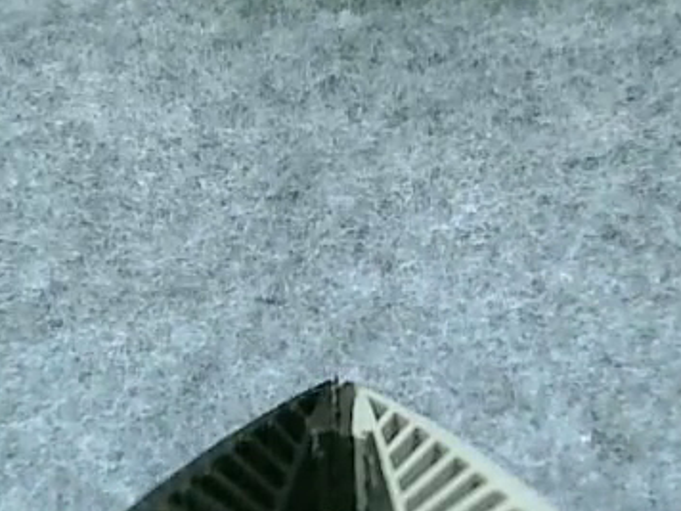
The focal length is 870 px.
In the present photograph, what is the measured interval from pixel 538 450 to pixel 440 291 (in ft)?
0.091

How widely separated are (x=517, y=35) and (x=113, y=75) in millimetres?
63

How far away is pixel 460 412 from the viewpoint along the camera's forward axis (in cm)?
12.9

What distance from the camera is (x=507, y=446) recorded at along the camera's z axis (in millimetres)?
129

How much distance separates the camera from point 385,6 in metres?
0.134

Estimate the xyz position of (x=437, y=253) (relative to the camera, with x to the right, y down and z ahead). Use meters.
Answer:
(0.015, 0.000, 0.131)

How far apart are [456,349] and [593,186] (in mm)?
32

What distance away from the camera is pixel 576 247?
0.129m

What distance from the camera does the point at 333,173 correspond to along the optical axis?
0.133 meters

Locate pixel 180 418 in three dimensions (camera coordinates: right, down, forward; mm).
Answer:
(-24, 25, 133)

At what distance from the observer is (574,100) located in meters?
0.130

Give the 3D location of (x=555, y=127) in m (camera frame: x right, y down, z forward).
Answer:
(0.033, -0.019, 0.130)

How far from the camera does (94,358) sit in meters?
0.135

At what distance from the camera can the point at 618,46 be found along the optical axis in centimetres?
13.0

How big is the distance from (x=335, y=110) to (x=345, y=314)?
1.24 inches

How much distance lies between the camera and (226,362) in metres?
0.133

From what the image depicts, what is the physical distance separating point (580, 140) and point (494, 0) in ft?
0.082
